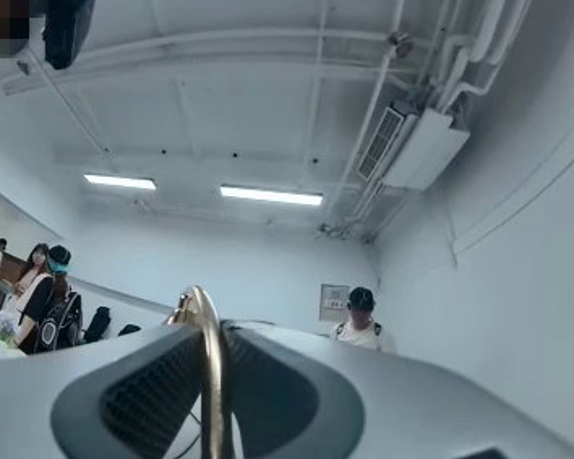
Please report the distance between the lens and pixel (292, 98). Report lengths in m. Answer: Its depth is about 2.21m.
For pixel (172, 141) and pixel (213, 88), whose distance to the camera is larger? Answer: Pixel (172, 141) is deeper.
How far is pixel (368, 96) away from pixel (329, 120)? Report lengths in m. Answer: Straight line: 0.46m.
